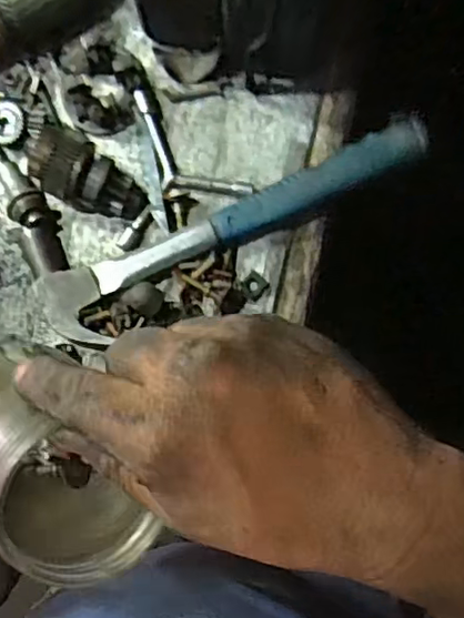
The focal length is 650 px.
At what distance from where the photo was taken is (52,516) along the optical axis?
369mm

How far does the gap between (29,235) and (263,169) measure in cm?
20.4

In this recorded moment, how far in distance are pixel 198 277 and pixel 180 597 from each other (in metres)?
0.28

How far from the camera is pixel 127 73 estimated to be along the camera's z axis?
0.58 meters

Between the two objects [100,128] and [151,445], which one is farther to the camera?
[100,128]

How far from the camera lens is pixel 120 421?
0.21 metres

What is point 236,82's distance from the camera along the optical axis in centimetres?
60.5

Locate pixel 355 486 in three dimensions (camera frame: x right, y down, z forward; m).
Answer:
(0.042, 0.061, 0.220)

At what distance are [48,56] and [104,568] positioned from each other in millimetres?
481

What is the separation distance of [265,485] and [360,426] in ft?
0.14

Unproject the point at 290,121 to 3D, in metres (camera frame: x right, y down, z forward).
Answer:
(0.045, -0.148, 0.599)

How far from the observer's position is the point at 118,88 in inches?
23.52

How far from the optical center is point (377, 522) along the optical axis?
222 mm

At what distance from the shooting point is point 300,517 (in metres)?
0.22

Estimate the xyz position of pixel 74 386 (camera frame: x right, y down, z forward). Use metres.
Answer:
(-0.058, 0.029, 0.236)

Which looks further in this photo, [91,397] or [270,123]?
[270,123]

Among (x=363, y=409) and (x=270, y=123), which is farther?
(x=270, y=123)

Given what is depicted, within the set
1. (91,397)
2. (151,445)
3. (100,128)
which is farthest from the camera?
(100,128)

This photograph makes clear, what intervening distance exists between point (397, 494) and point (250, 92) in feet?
1.48

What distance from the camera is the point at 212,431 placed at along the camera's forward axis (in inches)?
8.24

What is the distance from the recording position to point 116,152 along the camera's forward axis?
59.5cm

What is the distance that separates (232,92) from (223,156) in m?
0.05

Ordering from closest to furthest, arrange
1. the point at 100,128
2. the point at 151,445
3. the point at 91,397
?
the point at 151,445, the point at 91,397, the point at 100,128
